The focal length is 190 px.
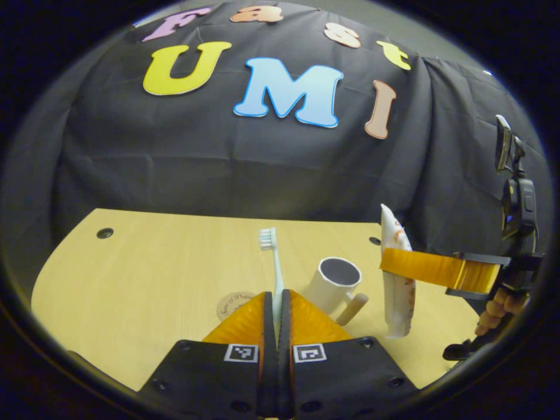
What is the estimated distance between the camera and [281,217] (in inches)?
31.53

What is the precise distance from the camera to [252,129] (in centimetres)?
63.1

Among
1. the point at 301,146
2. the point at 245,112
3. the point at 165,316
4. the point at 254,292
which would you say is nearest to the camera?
the point at 165,316

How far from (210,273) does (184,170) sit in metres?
0.498

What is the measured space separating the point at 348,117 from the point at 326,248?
60.5 centimetres

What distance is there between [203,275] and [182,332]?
5.76 inches

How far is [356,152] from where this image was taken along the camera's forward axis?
0.726 meters

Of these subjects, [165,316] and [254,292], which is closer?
[165,316]

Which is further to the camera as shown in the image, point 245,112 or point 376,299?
point 245,112

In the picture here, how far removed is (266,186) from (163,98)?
615 millimetres

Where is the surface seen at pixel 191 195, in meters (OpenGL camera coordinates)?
(-0.356, 0.069, -0.677)

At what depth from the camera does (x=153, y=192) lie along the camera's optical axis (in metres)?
0.627

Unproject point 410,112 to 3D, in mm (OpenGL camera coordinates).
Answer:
(705, 599, -668)

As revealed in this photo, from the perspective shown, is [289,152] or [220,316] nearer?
[220,316]

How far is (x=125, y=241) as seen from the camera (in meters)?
0.335

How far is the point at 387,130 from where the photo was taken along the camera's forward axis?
697 millimetres

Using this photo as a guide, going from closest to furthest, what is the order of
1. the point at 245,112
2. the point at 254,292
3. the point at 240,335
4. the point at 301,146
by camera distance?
the point at 240,335
the point at 254,292
the point at 245,112
the point at 301,146

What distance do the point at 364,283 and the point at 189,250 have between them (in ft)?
1.368

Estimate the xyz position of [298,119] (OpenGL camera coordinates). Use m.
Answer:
(0.075, 0.398, -0.639)

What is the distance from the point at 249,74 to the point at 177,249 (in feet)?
2.427

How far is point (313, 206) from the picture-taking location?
2.637 feet

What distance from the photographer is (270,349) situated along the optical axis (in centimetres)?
6.2

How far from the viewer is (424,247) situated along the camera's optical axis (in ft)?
2.048
